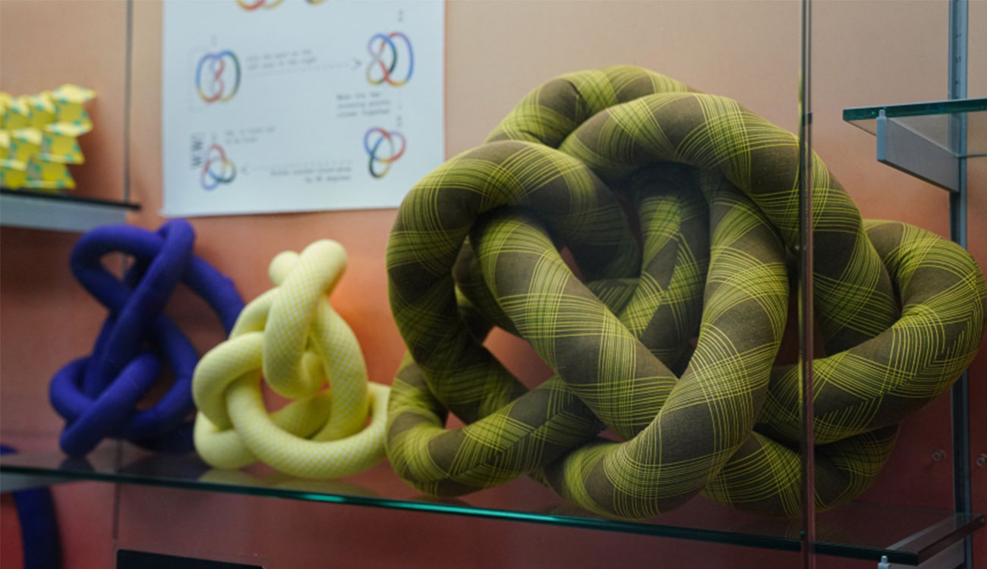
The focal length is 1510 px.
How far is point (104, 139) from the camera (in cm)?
178.7
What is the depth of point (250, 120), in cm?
163.0
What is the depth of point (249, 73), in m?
1.641
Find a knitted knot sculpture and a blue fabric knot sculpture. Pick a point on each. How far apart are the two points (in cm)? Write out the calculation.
Knitted knot sculpture: pixel (295, 375), depth ≈ 156.8 cm
Blue fabric knot sculpture: pixel (137, 341), depth ≈ 172.3 cm
Gap in the image plane ≈ 20.3 cm
Depth gap = 172.3 − 156.8 = 15.5 cm
Straight-line distance = √(gap in the image plane² + depth gap²) = √(20.3² + 15.5²) = 25.5 cm
